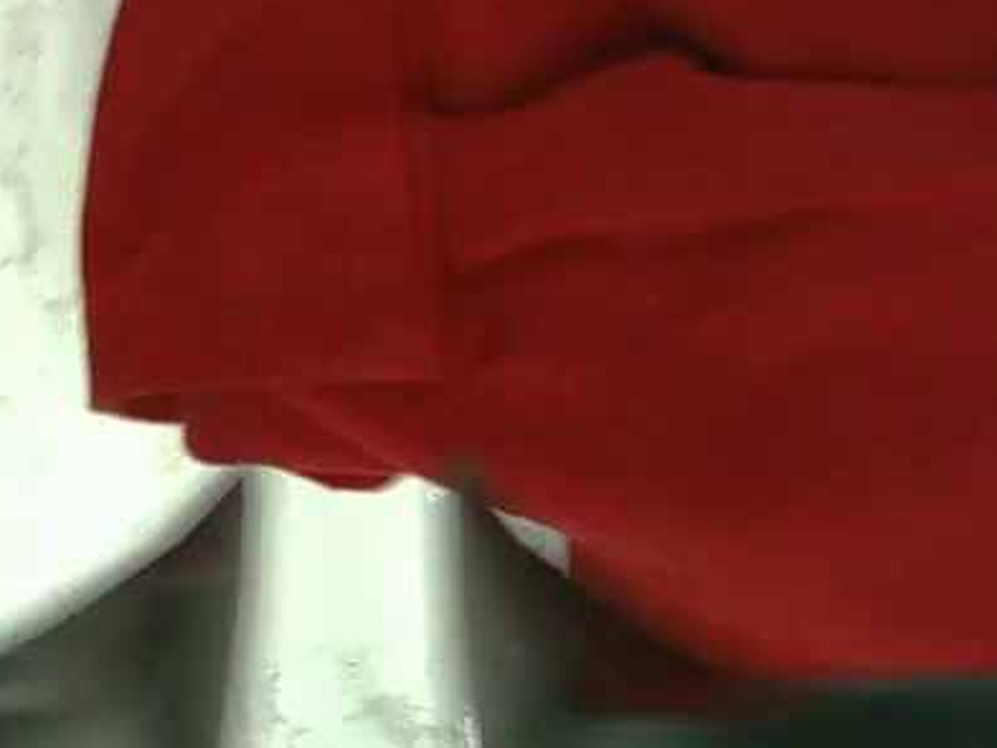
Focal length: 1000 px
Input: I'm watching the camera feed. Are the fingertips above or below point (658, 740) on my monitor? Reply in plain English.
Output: In the 2D image, the fingertips are above point (658, 740).
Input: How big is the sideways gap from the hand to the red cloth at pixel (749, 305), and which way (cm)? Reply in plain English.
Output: 8.8 centimeters right or so.
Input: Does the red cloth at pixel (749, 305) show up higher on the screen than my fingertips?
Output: Yes.
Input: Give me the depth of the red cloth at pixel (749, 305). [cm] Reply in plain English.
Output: Looks like 21.8 centimeters.
